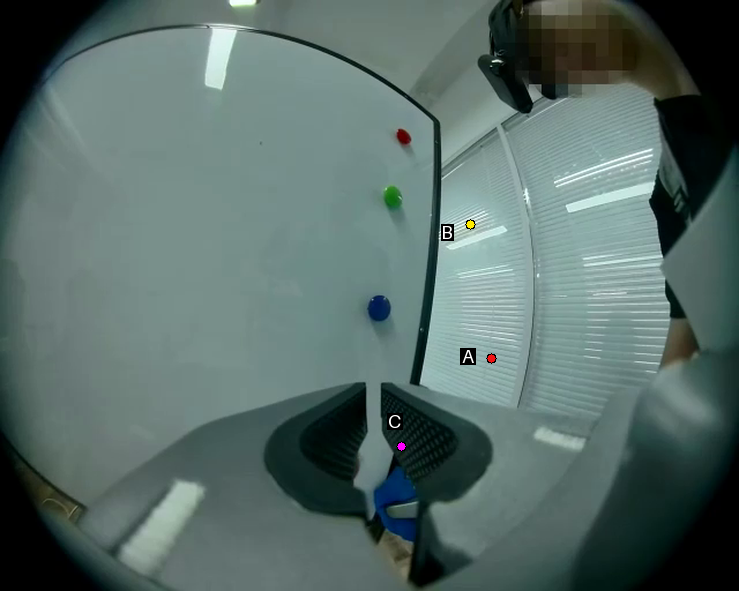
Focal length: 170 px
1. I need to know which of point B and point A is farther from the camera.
point B
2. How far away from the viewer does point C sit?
~0.080 metres
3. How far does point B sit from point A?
~0.661 metres
